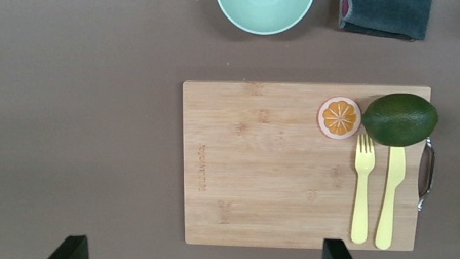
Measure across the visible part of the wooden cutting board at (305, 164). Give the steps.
True span ≈ 24.1 cm
Opposite edges: (303, 247), (307, 83)
Span in pixels = √((307 - 303)² + (247 - 83)²) = 164 px
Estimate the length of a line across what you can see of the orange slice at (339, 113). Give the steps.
True span ≈ 5.8 cm
Opposite edges: (339, 97), (339, 139)
Span in pixels = 139 - 97 = 42 px
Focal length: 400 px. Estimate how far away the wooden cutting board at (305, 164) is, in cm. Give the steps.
Distance = focal length × true span / span in pixels = 400 × 24.1 / 164 = 58.8 cm
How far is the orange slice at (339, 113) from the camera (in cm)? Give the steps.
Distance = focal length × true span / span in pixels = 400 × 5.8 / 42 = 55.2 cm
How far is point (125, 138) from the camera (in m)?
0.572
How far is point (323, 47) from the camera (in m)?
0.535
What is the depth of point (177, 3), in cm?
53.4
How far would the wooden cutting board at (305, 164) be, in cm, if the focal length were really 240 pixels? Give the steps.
Distance = focal length × true span / span in pixels = 240 × 24.1 / 164 = 35.3 cm
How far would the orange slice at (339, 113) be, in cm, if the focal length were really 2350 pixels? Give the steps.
Distance = focal length × true span / span in pixels = 2350 × 5.8 / 42 = 324.5 cm
